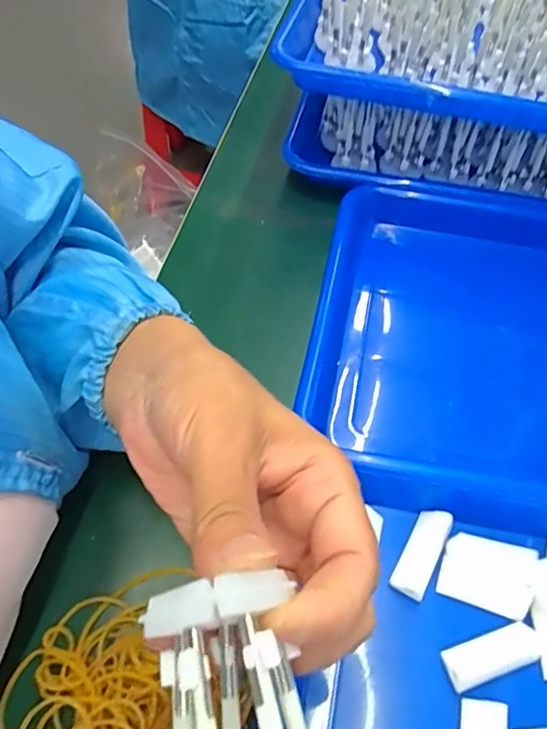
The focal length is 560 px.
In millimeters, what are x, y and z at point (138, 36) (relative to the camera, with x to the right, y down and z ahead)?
(-279, -705, 1225)

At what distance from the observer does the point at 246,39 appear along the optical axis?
1.031 m

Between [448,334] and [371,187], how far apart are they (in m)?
0.139

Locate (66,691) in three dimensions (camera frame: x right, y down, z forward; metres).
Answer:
(-0.090, 0.146, 0.256)

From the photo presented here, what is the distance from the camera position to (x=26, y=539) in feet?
0.767

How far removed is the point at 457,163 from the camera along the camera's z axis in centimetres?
46.4

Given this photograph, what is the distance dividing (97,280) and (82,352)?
0.141ft

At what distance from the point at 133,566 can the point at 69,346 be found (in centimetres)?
12.5

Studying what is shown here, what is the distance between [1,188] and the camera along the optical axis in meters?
0.271

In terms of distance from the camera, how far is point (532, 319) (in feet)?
1.430

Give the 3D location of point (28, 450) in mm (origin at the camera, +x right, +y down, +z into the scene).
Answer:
(-98, 35, 237)

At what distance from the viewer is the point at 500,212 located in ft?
1.400

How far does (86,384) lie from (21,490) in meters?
0.052

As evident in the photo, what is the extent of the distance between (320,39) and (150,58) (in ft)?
2.976

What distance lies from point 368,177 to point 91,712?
1.284 ft

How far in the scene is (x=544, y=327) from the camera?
434 millimetres

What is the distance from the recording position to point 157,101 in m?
1.283

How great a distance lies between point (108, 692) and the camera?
0.256 metres

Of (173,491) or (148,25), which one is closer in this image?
(173,491)
